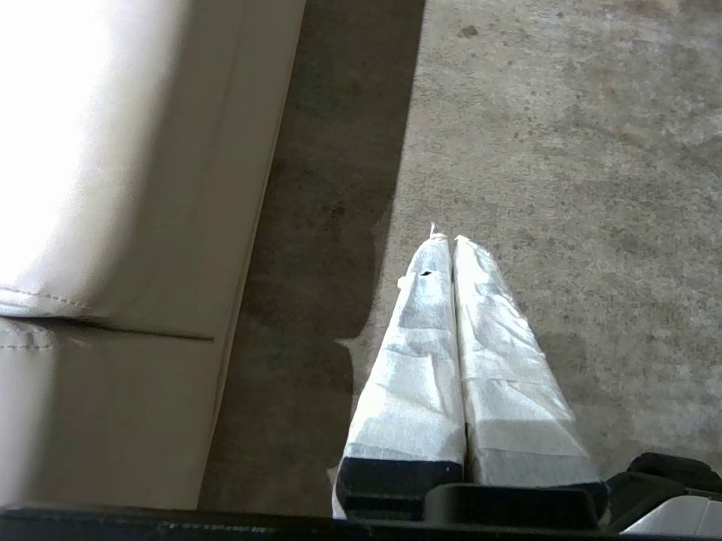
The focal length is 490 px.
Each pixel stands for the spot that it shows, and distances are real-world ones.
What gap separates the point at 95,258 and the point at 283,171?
454mm

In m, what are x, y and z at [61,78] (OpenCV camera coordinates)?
(-0.137, -0.088, 0.237)

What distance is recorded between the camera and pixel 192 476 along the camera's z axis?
422mm

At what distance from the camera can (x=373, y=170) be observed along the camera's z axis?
0.670m

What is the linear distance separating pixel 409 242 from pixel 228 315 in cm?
27.3

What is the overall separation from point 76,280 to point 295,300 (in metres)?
0.412

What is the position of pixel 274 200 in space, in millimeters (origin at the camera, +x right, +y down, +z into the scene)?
(-113, -93, 664)

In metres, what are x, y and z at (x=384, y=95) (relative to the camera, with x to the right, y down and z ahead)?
(0.034, -0.245, 0.690)

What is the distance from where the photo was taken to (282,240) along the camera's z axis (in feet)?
2.151

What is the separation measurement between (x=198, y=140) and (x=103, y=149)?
67 millimetres

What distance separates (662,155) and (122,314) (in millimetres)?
700

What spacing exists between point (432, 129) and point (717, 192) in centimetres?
41.1

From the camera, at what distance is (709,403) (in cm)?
59.8

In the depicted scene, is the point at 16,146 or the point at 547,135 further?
the point at 547,135

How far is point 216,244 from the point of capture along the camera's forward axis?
1.236 feet

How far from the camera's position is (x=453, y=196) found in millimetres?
661

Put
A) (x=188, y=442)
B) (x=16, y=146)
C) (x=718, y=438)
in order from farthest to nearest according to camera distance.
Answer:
(x=718, y=438)
(x=188, y=442)
(x=16, y=146)

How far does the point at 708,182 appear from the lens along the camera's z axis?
64.9cm

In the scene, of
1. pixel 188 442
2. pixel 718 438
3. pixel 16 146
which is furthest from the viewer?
pixel 718 438

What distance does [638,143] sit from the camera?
2.177 feet

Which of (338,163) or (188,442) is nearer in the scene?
(188,442)

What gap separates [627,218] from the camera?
0.645 m

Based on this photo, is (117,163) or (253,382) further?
(253,382)
